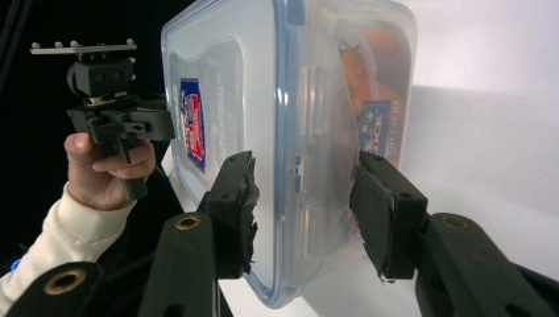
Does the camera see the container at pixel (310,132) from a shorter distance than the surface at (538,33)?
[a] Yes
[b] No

a

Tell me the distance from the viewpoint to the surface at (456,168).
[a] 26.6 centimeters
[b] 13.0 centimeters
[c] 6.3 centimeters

b

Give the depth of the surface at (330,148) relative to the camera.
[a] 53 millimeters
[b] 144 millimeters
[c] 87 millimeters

c

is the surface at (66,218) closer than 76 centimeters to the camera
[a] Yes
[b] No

a

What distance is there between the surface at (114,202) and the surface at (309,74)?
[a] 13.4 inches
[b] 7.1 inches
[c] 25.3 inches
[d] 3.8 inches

a

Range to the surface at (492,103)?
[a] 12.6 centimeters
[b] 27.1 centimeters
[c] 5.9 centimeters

a

